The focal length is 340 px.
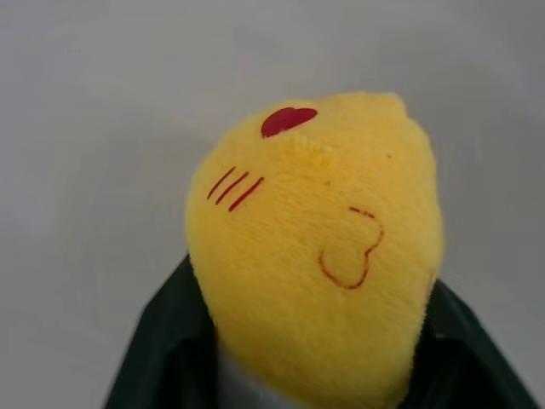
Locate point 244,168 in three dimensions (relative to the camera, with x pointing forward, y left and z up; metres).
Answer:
(0.071, 0.006, 0.008)

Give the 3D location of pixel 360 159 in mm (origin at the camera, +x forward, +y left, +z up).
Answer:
(65, -17, 9)

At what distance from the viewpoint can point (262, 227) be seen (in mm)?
63

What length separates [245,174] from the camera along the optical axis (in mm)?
70

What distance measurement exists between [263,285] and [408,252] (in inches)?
1.06

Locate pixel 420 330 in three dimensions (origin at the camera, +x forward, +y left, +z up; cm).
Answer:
(6.2, -2.8, -2.3)

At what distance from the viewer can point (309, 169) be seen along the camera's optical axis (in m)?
0.065

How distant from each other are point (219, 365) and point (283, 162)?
4.3 centimetres

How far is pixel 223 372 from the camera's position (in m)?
0.067

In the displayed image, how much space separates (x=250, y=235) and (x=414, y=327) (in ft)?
0.112

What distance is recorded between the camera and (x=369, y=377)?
0.059 metres

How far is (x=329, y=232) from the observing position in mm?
61

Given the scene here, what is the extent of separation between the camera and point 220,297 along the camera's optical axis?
0.064m

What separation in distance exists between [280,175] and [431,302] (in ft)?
0.131

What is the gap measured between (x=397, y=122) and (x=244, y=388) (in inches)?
2.54

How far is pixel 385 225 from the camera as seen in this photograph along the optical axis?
0.062 meters

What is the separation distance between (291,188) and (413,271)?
27 mm

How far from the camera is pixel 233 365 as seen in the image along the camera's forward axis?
0.065 metres
